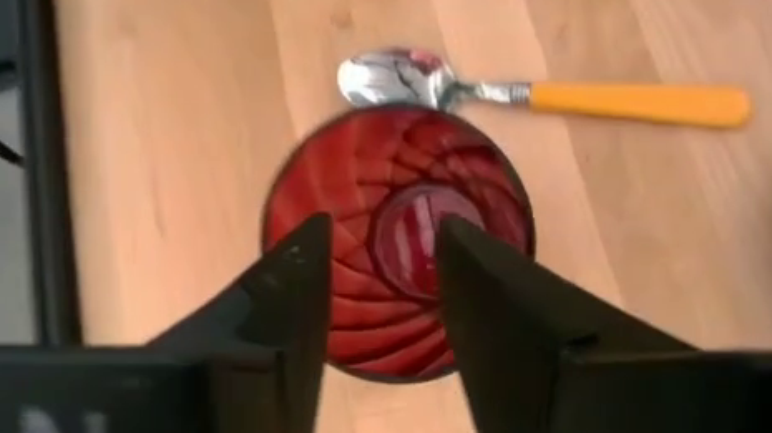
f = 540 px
the spoon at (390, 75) L/R of the gripper ... right
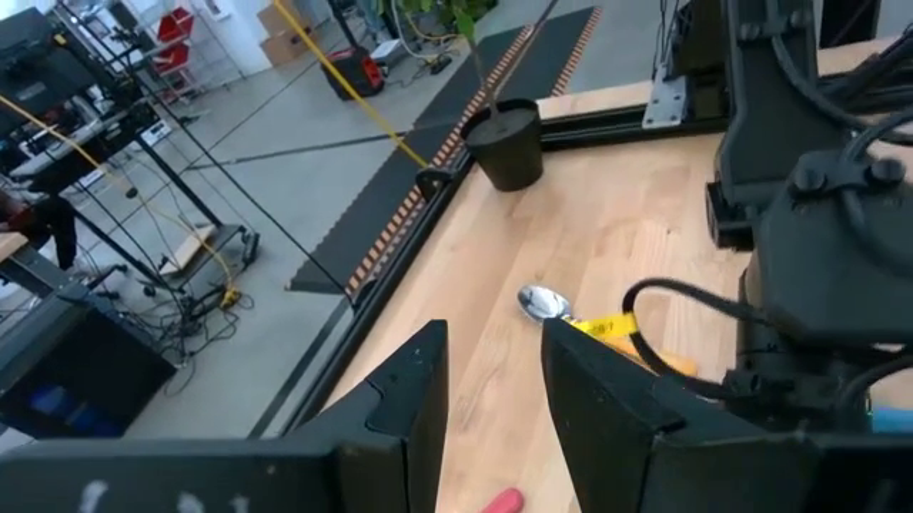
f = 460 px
the silver-bowled metal spoon L/R of the gripper ... right
